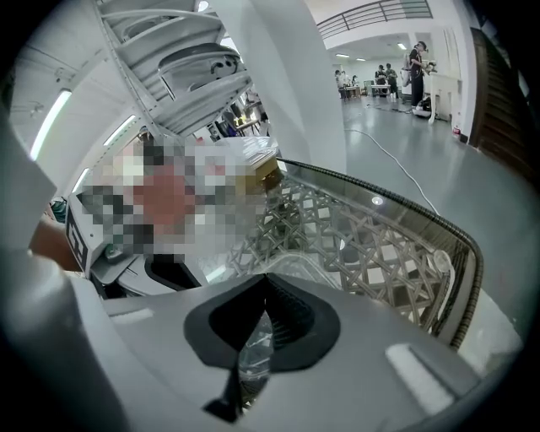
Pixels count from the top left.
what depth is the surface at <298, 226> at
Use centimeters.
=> About 22.9cm.
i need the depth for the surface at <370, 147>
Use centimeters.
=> About 90.3cm.
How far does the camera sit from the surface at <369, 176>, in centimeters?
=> About 70.1cm.
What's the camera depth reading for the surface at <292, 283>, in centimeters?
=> About 8.4cm.
